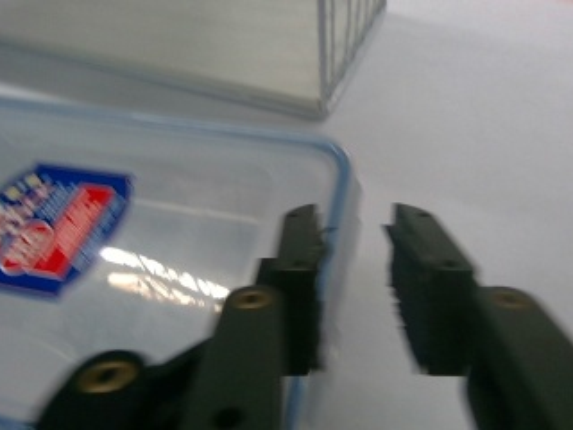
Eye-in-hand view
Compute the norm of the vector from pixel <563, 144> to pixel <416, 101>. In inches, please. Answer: 4.0
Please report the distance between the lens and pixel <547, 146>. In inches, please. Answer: 9.4
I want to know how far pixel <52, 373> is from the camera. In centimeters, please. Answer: 18.6
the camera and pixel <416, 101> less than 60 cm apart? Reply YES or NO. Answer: YES
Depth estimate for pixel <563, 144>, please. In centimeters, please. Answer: 23.9
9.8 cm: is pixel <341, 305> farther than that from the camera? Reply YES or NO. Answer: YES
